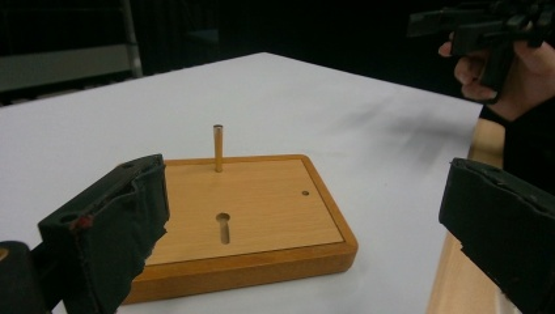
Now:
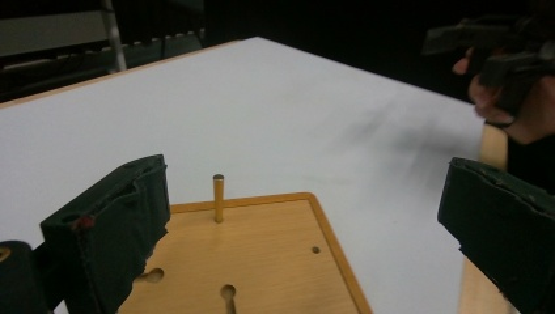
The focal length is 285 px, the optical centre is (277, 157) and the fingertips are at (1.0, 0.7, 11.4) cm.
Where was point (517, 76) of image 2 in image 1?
[488, 41]
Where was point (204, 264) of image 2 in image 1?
[203, 199]
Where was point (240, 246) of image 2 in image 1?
[236, 188]
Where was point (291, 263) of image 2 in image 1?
[281, 201]
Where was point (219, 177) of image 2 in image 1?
[218, 126]
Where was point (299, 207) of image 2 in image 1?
[292, 164]
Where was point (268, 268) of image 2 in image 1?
[261, 204]
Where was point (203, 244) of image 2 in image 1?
[203, 185]
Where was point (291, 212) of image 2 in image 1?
[285, 167]
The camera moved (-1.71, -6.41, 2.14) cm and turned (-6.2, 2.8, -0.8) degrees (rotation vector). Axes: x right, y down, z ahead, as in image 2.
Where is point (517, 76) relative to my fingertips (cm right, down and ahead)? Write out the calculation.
Same point in image 1: (488, 41)
Lens distortion: small
Corrected for the turn = (488, 41) rotated by (6.2, -2.8, 0.8) degrees = (479, 11)
Disparity in y = 11 - 76 = -65 px
Pixels from centre = 11 - 157 = -146 px
Depth = (focal length × move down - pixels from centre × move ahead) / disparity = (285 × (-6.41) - (-146) × 2.14) / (-65) = (-1826.85 - (-312.44)) / (-65) = -1514.41 / (-65) = 23.3 cm
Right of the camera ≈ 19.8 cm
Down from the camera ≈ -6.7 cm
From the fingertips = (right, down, depth) - fingertips = (19.8, -6.7, 23.3) - (1.0, 0.7, 11.4) = (18.8, -7.4, 11.9) cm
Between the fingers? no
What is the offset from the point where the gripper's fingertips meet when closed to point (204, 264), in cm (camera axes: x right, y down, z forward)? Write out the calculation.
Same point in image 1: (203, 199)
Lens distortion: small
Corrected for the turn = (203, 199) rotated by (6.2, -2.8, 0.8) degrees = (188, 167)
Disparity in y = 167 - 264 = -97 px
Pixels from centre = 167 - 157 = 10 px
Depth = (focal length × move down - pixels from centre × move ahead) / disparity = (285 × (-6.41) - 10 × 2.14) / (-97) = (-1826.85 - 21.4) / (-97) = -1848.25 / (-97) = 19.1 cm
Right of the camera = (x - centre x) × depth / focal length = (204 - 277) × 19.1 / 285 = -4.9 cm
Down from the camera = (y - centre y) × depth / focal length = (264 - 157) × 19.1 / 285 = 7.2 cm
From the fingertips = (right, down, depth) - fingertips = (-4.9, 7.2, 19.1) - (1.0, 0.7, 11.4) = (-5.9, 6.5, 7.7) cm
Between the fingers? no
